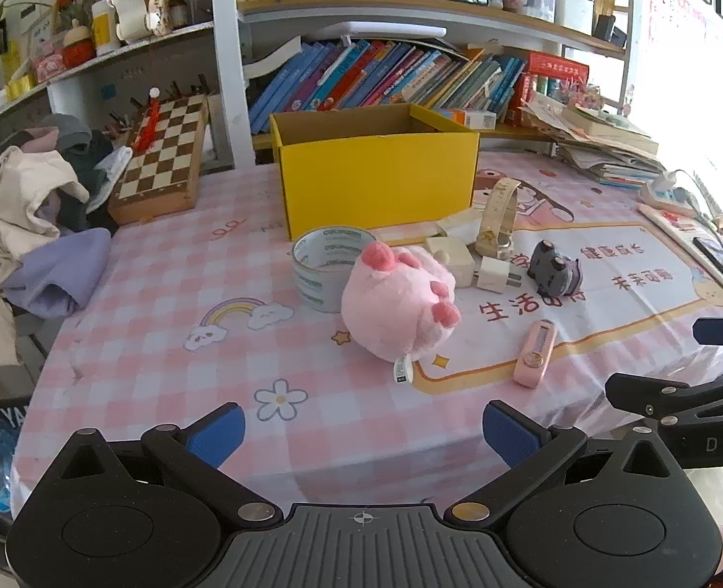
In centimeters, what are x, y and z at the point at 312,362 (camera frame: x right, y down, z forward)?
(-3.9, 5.3, 28.2)

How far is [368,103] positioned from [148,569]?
2.619 ft

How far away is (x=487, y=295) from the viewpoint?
0.342 m

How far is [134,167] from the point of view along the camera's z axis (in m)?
0.497

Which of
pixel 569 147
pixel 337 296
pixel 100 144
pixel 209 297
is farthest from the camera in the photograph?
pixel 569 147

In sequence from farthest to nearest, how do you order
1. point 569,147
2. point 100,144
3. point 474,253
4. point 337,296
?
1. point 569,147
2. point 100,144
3. point 474,253
4. point 337,296

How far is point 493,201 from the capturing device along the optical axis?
1.146 ft

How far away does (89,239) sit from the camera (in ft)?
1.194

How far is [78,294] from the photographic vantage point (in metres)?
0.328

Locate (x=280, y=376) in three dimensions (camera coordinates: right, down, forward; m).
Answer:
(-0.063, 0.063, 0.272)

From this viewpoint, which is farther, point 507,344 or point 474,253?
point 474,253

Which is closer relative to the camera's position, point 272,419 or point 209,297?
point 272,419

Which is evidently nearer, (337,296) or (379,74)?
(337,296)

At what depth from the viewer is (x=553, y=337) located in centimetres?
27.6

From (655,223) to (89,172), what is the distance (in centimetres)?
97.2

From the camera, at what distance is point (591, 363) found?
0.269 meters

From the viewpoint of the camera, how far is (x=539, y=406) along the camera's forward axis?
0.792 ft

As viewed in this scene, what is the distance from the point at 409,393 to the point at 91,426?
0.263 m

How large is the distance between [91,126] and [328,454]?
938mm

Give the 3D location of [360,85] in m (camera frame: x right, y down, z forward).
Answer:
(-0.002, -0.432, 0.672)

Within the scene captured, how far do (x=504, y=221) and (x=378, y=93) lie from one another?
1.509 feet

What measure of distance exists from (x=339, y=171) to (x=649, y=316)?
1.254 feet

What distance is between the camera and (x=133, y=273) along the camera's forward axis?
391mm
